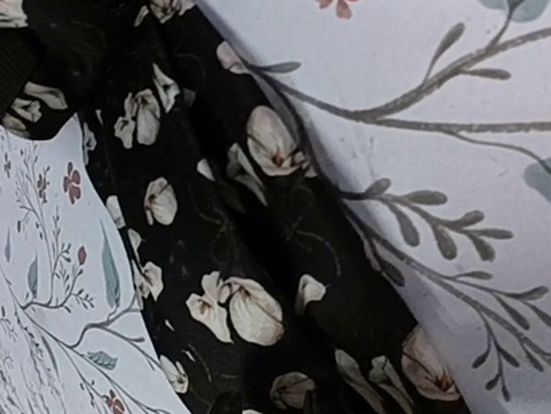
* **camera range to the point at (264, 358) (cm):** 9
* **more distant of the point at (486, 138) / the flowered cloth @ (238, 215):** flowered cloth @ (238, 215)
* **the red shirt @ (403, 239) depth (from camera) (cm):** No red shirt visible.
